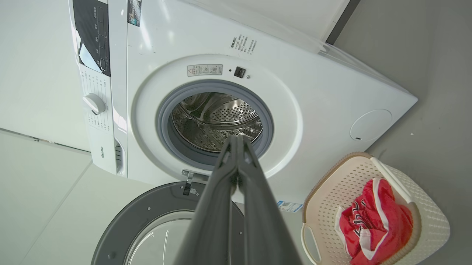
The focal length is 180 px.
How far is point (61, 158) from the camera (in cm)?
127.5
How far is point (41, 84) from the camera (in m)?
1.067
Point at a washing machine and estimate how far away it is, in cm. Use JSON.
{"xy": [202, 73], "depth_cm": 42.5}
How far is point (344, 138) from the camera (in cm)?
52.1
